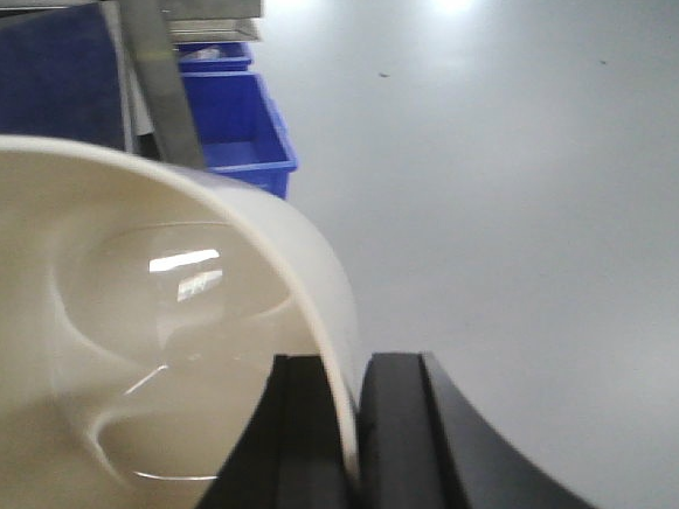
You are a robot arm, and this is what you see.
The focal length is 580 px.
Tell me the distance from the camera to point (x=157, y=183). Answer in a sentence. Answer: The depth is 15 cm.
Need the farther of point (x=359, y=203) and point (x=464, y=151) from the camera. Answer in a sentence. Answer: The more distant is point (x=464, y=151).
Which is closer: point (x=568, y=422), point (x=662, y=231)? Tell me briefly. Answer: point (x=568, y=422)
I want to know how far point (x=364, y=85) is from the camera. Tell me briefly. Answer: Approximately 206 cm.
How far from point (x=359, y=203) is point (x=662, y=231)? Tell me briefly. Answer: About 75 cm, straight-line.
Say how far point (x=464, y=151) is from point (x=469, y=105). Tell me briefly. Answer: Close to 35 cm.
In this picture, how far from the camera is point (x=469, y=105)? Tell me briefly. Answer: Somewhere near 244 cm.
